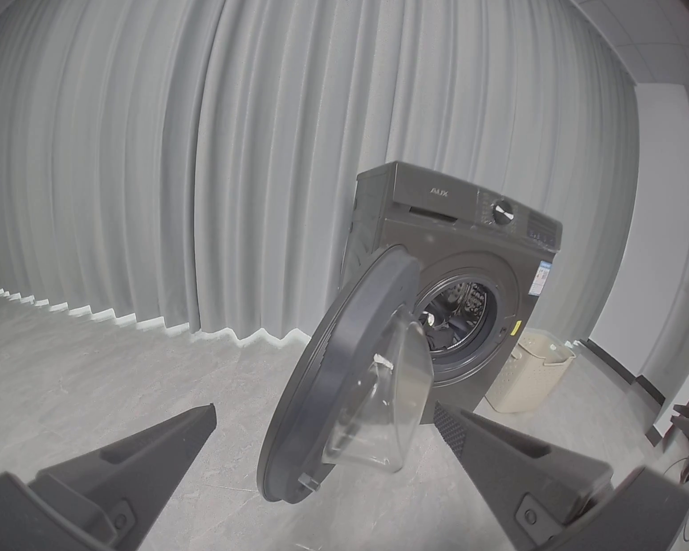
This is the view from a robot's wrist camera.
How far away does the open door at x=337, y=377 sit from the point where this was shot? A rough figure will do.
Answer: 193 millimetres.
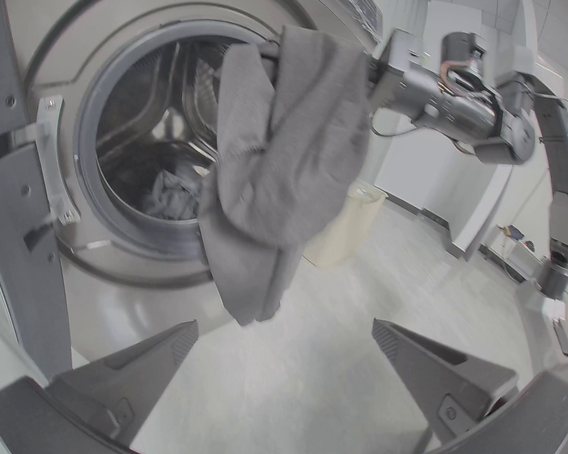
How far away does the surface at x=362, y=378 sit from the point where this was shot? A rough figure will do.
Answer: 424 millimetres.
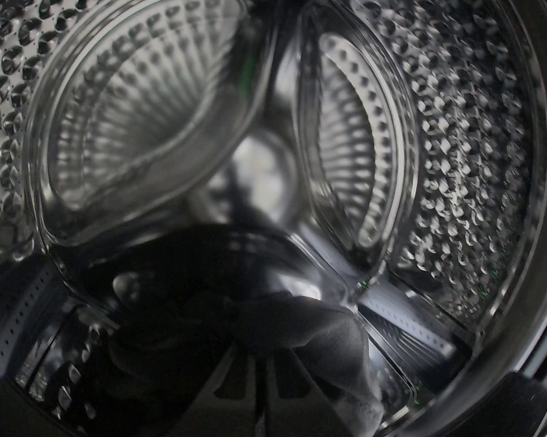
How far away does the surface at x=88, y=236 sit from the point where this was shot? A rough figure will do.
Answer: 130 millimetres.
